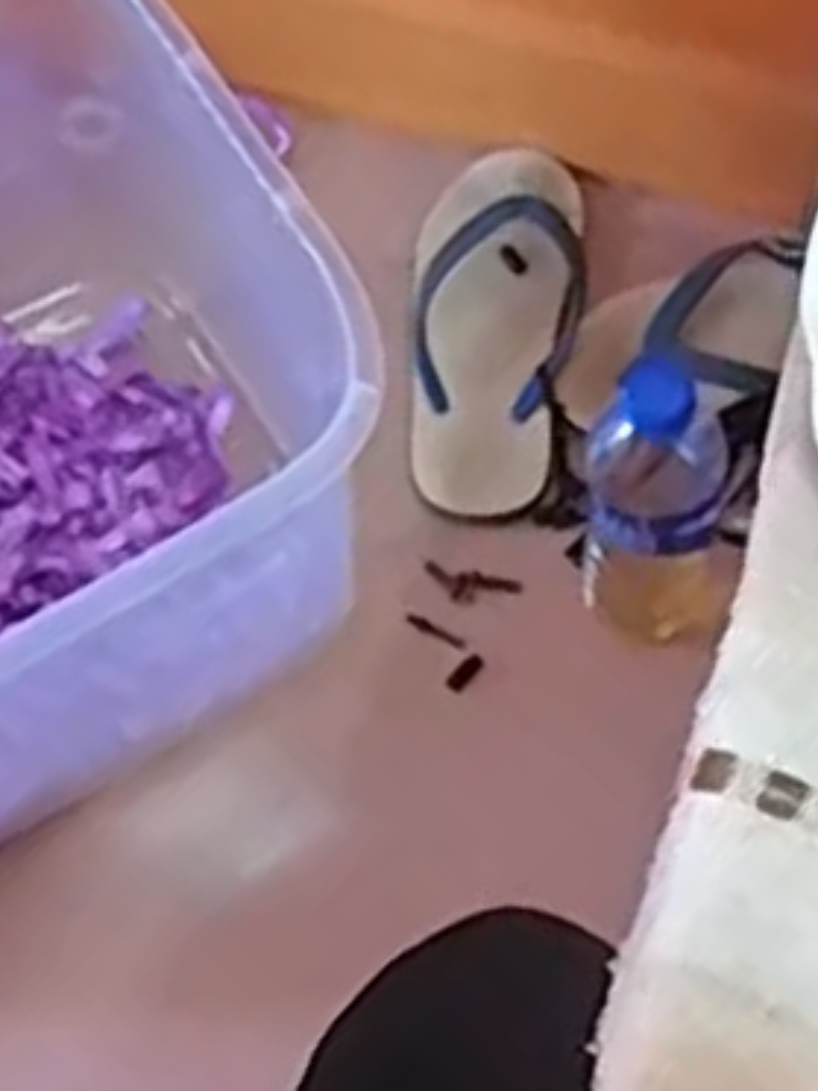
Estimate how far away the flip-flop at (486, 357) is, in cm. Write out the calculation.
Edge pixels: (502, 150), (495, 520)
Actual span ≈ 21.3 cm
Span in pixels = √((502 − 495)² + (520 − 150)²) = 370 px
Focal length ≈ 1830 px
Depth = focal length × actual span / span in pixels = 1830 × 21.3 / 370 = 105.3 cm
